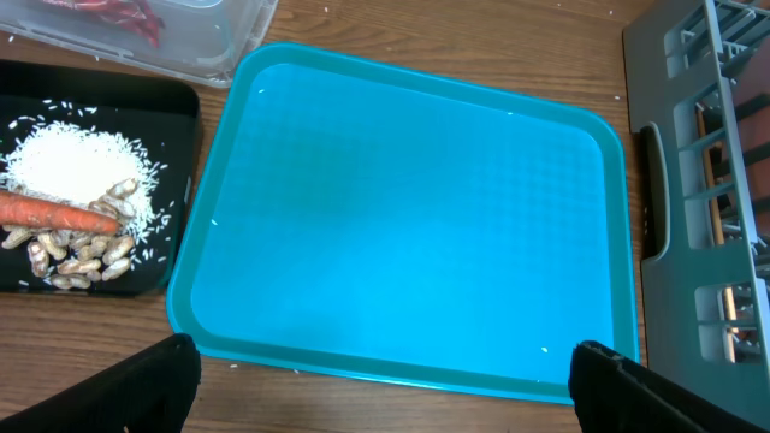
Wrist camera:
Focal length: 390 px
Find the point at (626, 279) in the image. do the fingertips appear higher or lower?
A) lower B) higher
A
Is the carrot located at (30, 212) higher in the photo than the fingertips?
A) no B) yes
B
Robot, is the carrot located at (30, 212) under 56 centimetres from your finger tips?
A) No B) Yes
B
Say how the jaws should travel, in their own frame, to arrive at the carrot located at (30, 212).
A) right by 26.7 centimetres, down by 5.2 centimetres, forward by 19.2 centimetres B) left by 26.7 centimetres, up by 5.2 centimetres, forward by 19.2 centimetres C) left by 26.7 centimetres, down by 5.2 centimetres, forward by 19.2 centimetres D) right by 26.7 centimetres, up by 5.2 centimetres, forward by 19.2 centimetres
C
